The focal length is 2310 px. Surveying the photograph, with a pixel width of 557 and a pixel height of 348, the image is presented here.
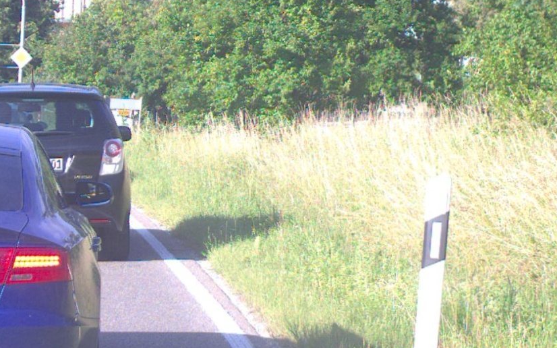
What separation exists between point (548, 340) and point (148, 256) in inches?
374

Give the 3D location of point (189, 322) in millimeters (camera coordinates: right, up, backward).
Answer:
(-589, -982, -15358)

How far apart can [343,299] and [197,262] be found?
568cm

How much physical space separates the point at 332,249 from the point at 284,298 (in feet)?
11.5

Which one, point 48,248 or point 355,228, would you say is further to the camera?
point 355,228

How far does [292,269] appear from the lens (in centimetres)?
1823

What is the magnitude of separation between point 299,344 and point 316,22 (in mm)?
38279

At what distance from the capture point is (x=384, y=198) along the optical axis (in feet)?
80.1

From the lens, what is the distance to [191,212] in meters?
27.0

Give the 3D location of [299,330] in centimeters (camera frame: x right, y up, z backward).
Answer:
(13, -96, -1437)

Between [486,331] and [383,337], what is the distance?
0.79 m

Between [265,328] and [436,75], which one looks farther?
[436,75]

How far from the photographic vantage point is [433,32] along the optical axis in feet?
221

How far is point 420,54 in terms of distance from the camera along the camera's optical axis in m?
65.4

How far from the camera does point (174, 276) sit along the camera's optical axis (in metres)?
19.2

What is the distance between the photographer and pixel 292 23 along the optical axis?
5237 cm

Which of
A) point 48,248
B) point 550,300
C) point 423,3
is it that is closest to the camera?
point 48,248

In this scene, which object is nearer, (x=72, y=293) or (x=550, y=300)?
(x=72, y=293)

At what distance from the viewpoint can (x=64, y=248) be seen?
9.10 m

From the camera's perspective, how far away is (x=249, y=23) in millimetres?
53001

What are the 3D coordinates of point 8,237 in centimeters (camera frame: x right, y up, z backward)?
(-105, -25, -900)

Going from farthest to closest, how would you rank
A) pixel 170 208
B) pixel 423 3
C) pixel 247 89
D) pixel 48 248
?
pixel 423 3 > pixel 247 89 > pixel 170 208 > pixel 48 248

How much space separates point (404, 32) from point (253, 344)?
169 ft
